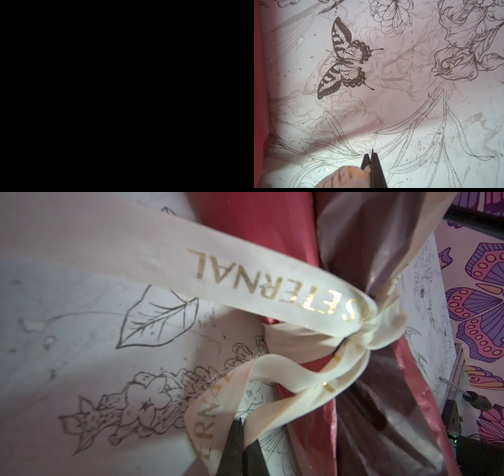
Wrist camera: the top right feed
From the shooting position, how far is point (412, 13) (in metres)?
0.14

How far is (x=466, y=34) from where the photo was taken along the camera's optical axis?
145mm

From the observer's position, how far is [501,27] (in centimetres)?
14.8

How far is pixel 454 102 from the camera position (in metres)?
0.14

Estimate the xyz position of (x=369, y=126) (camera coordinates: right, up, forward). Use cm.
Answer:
(-1.1, -3.6, 13.9)

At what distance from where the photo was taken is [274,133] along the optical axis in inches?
5.21

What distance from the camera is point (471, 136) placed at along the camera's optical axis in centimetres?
14.7

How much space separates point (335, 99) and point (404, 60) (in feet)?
0.30

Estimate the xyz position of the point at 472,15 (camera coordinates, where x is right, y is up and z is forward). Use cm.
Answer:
(10.8, 8.5, 14.6)

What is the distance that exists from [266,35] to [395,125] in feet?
0.60

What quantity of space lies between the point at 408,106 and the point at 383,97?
0.03 m

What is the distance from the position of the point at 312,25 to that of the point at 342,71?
62 mm

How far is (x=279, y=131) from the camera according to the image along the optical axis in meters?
0.13

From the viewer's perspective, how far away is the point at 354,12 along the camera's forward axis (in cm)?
13.7

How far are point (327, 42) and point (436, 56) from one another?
0.13 meters

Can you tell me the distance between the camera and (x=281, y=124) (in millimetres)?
133

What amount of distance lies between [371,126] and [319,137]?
0.06 metres

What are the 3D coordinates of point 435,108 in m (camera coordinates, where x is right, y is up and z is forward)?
(0.065, -0.016, 0.144)
